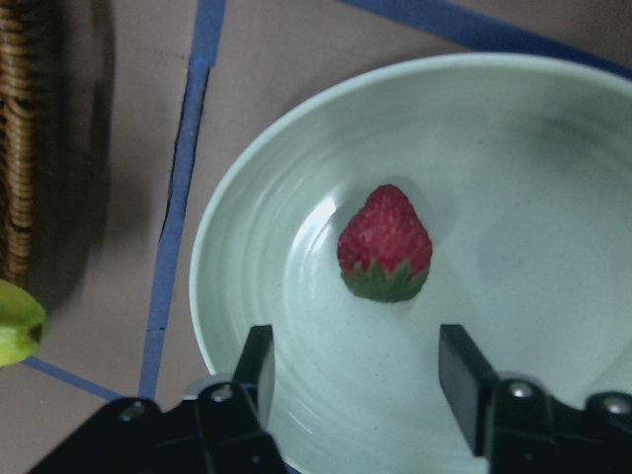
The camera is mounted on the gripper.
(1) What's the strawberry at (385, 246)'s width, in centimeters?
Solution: 3.5 centimeters
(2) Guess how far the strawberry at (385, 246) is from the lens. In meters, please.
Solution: 0.161 meters
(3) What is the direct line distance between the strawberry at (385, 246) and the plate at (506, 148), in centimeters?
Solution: 5.0 centimeters
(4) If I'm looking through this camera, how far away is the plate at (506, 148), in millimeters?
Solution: 143 millimeters
